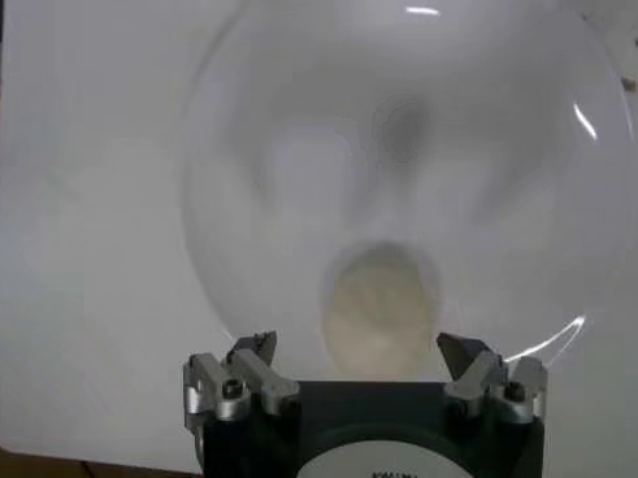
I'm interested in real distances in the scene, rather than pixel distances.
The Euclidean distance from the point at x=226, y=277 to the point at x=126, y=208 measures 0.088 metres.
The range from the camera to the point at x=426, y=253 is 0.318 metres.
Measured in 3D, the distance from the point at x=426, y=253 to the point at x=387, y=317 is 0.057 metres.
